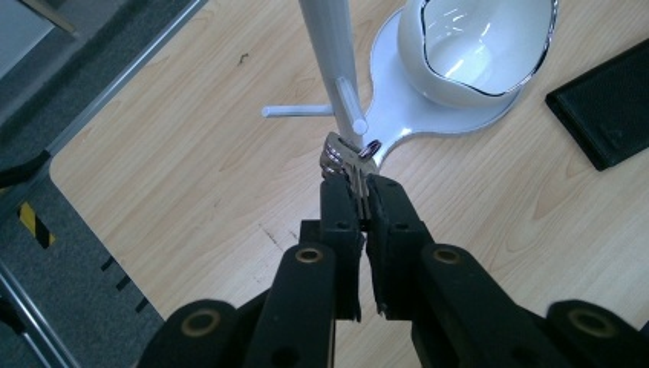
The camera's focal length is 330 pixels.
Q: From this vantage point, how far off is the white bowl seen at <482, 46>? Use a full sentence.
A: In this image, the depth of the white bowl seen at <482, 46> is roughly 35.6cm.
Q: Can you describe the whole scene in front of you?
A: My black gripper is holding a small metallic item over a light wooden table, next to a white post with pegs. A white cup with a dark rim sits on a white base, and a flat black item lies to the right. Beyond the table's edge there is a grey floor with a piece of yellow and black striped tape.
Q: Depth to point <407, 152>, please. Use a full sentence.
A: The estimated depth of point <407, 152> from the camera is 36.6cm.
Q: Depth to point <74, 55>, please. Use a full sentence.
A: From where the picture was taken, point <74, 55> is about 120.2cm away.
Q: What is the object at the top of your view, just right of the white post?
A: A white cup with a dark rim
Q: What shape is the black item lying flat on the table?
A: Rectangular
